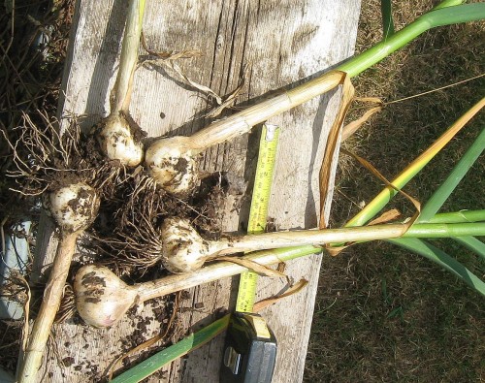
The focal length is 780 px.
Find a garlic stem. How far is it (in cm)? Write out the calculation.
Pixel: (122, 297)
Edge pixels: (76, 303), (318, 248)
Size in the image = √((318 - 76)² + (303 - 248)²) = 248 px
Physical size ≈ 23.8 cm
Distance from the camera = focal length × physical size / size in the image = 780 × 23.8 / 248 = 74.9 cm
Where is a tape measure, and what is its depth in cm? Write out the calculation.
Pixel: (259, 209)
Edge pixels: (243, 310), (271, 126)
Size in the image = √((271 - 243)² + (310 - 126)²) = 186 px
Physical size ≈ 19.0 cm
Distance from the camera = focal length × physical size / size in the image = 780 × 19.0 / 186 = 79.7 cm
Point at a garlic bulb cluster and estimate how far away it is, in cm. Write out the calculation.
Pixel: (102, 296)
Edge pixels: (78, 271), (122, 315)
Size in the image = √((122 - 78)² + (315 - 271)²) = 62 px
Physical size ≈ 6.0 cm
Distance from the camera = focal length × physical size / size in the image = 780 × 6.0 / 62 = 75.5 cm
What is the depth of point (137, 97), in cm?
78.5
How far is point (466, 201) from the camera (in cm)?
100.0
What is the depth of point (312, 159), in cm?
81.3
